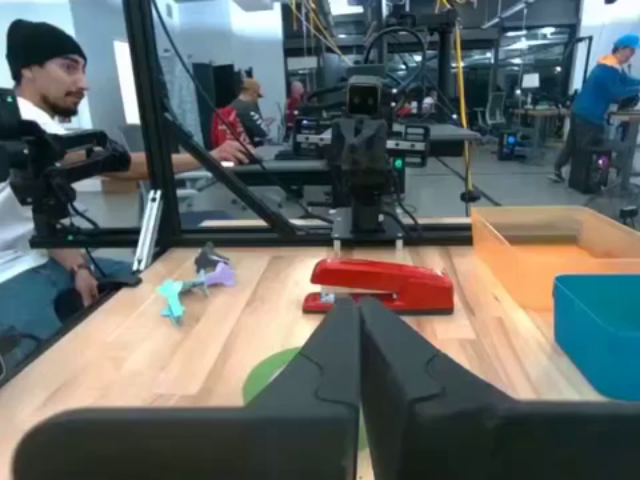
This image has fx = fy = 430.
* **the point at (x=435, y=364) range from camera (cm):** 6.9
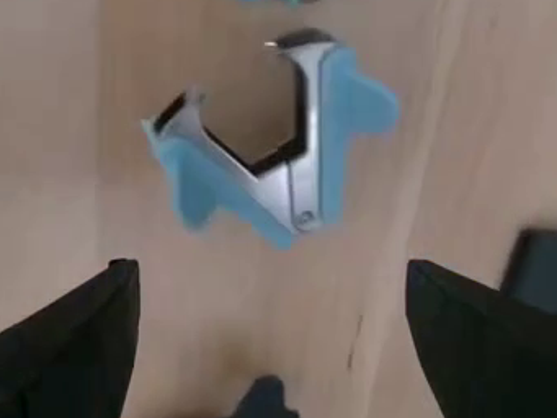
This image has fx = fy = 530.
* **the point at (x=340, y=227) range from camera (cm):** 15.9
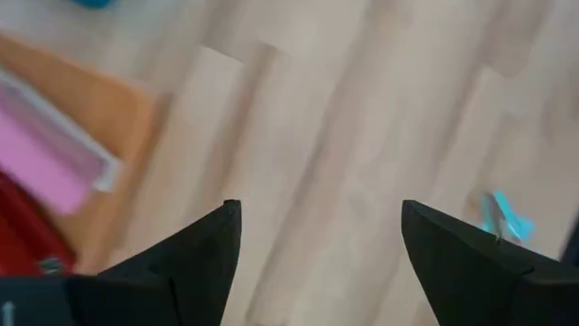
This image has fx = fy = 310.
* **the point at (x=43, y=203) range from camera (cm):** 26.8
